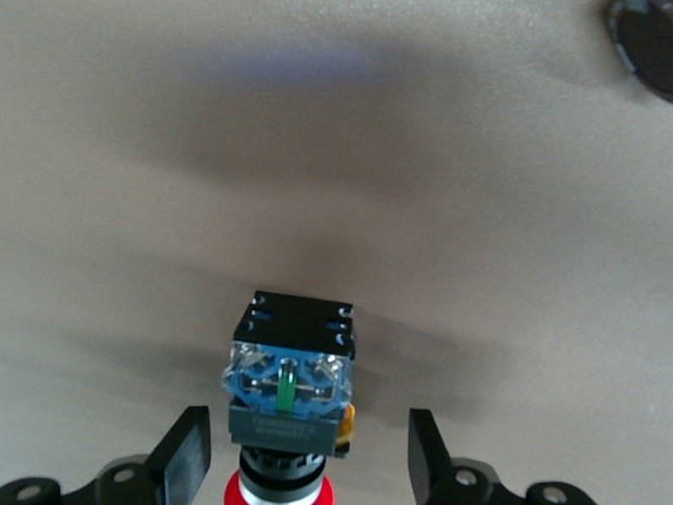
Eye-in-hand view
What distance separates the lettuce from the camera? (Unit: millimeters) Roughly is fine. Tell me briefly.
This photo doesn't show any lettuce.

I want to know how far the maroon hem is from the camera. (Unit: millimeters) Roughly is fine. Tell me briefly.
The camera can't see the maroon hem from here.

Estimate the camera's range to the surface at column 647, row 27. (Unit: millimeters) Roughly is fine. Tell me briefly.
About 97 millimetres.

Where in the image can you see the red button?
column 288, row 421

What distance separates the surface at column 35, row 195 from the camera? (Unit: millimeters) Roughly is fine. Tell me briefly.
Approximately 137 millimetres.

